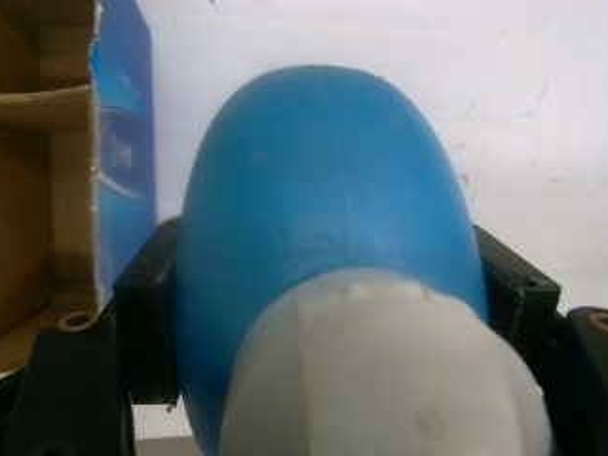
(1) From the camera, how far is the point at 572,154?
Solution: Somewhere near 43.1 cm.
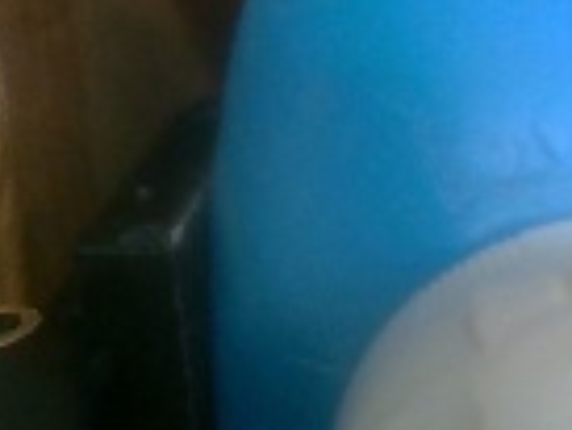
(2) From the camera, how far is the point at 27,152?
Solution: Somewhere near 8.1 cm.
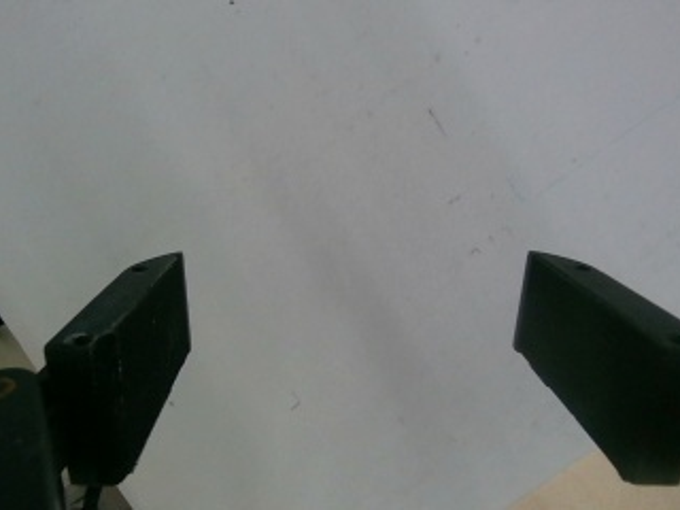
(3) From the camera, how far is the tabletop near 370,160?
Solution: Somewhere near 23.1 cm.
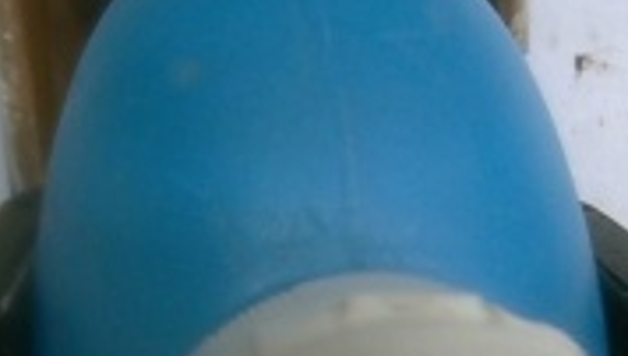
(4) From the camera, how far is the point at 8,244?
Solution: Somewhere near 8.6 cm.
